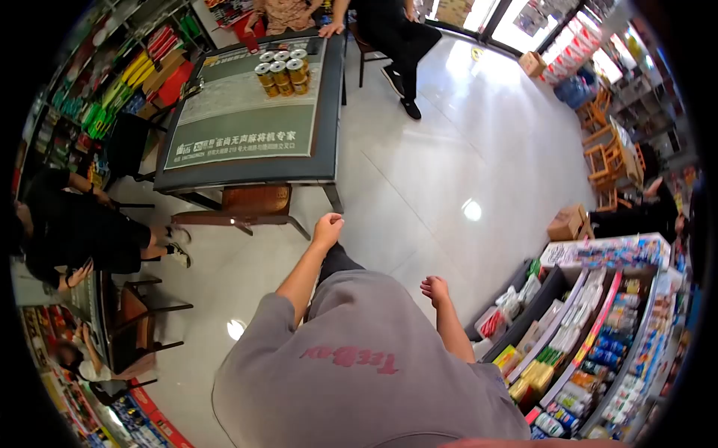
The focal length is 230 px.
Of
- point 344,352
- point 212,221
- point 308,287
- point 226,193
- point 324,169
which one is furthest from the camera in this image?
point 226,193

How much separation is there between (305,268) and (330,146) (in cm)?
49.7

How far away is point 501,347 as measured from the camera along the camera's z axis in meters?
1.084

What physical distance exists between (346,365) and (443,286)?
555mm

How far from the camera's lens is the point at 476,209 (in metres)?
1.567

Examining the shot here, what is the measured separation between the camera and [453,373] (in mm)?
246

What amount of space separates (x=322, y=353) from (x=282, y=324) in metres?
0.116

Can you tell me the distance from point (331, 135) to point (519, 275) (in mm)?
1632

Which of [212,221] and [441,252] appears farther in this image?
[441,252]

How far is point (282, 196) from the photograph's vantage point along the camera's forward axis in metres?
1.058

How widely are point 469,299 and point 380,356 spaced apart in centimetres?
148.3

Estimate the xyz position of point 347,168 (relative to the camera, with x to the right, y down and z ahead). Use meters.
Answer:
(-0.071, -0.439, 1.558)

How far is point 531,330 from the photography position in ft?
3.423

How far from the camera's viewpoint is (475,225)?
1549 millimetres

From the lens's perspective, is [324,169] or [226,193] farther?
[226,193]

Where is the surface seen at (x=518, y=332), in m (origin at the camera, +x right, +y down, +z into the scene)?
(0.980, 0.623, 1.050)

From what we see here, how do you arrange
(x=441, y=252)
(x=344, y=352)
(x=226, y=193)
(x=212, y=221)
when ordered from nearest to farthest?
(x=344, y=352)
(x=212, y=221)
(x=226, y=193)
(x=441, y=252)

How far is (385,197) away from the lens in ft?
5.043

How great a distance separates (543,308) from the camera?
43.00 inches

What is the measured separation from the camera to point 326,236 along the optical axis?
59.5 cm

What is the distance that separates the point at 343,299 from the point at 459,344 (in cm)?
31.5

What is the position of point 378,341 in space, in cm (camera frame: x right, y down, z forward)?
(2.7, 14.3, 27.4)
